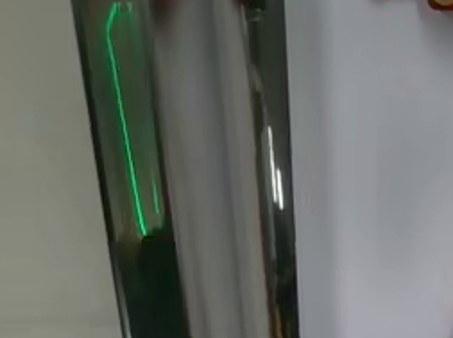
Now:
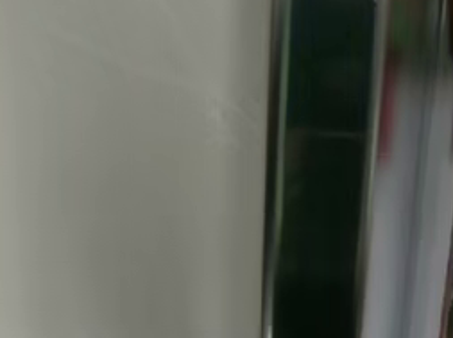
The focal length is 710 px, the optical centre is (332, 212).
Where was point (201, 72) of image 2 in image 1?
out of view
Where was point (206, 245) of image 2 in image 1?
[81, 82]
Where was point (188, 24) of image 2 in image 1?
out of view
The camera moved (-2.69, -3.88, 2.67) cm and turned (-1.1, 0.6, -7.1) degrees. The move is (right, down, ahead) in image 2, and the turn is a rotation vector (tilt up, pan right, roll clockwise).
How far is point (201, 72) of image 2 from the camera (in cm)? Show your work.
In image 1: out of view, so can't triangulate
Estimated depth ≈ 10.0 cm
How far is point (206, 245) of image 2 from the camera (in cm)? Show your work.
In image 1: (81, 82)
Lens distortion: small
Without the rotation = (81, 82) rotated by (1.1, -0.6, 7.1) degrees = (91, 37)
Parallax in y = 37 - 245 = -208 px
Pixels from centre = 37 - 212 = -175 px
Depth = (focal length · move down - pixels from centre · move ahead) / parallax = (710 · (-3.88) - (-175) · 2.67) / (-208) = (-2754.8 - (-467.25)) / (-208) = -2287.55 / (-208) = 11.0 cm
